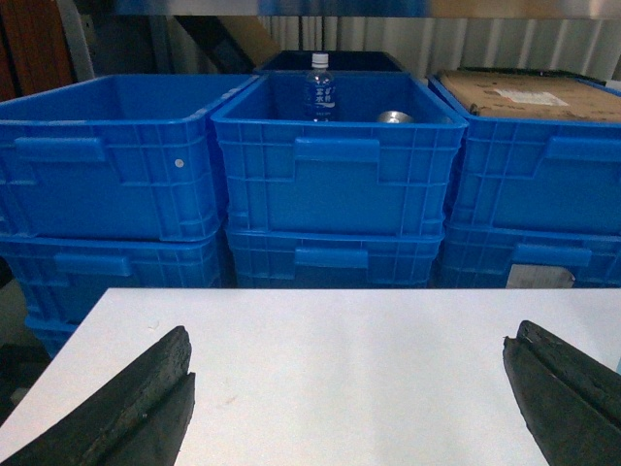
From the end effector fingertips to the crates at [335, 160] it is 39.4 cm.
